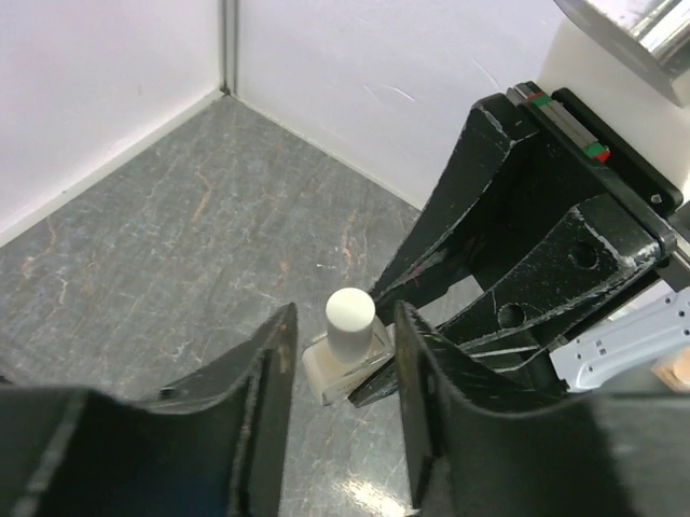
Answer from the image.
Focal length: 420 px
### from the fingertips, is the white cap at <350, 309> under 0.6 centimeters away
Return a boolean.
False

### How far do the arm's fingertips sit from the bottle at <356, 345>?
About 1.3 centimeters straight-line.

